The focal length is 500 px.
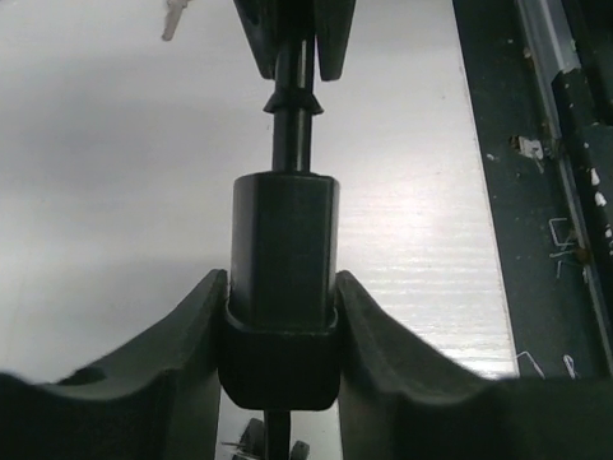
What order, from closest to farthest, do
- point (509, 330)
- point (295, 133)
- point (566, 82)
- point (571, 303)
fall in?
point (295, 133) < point (509, 330) < point (571, 303) < point (566, 82)

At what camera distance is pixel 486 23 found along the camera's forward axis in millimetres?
268

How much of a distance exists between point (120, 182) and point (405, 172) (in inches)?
4.86

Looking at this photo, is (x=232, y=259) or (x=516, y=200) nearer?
(x=232, y=259)

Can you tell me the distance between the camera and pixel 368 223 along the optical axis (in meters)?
0.205

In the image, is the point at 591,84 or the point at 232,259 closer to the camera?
the point at 232,259

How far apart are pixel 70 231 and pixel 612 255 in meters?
0.221

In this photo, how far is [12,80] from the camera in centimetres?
23.3

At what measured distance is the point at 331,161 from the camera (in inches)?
8.51

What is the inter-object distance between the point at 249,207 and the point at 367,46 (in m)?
0.165

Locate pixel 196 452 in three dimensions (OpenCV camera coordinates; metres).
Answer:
(-0.014, 0.028, 0.062)

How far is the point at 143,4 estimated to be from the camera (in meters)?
0.251

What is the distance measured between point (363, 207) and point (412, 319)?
0.050 metres

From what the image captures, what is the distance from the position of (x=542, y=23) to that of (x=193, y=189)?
193 millimetres

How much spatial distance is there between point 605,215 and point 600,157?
0.091 feet

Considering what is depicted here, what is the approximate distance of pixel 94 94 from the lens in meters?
0.230

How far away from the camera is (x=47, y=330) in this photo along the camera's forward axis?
0.188m

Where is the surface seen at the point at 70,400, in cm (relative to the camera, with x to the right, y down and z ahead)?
(-1.7, 1.2, 3.5)

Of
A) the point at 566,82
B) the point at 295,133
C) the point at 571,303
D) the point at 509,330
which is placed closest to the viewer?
the point at 295,133

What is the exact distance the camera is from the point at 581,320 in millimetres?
207

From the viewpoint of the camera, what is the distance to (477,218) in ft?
0.676

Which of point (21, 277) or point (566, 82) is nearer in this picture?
point (21, 277)

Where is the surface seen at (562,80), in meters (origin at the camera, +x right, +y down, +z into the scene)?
(0.119, -0.070, 0.231)
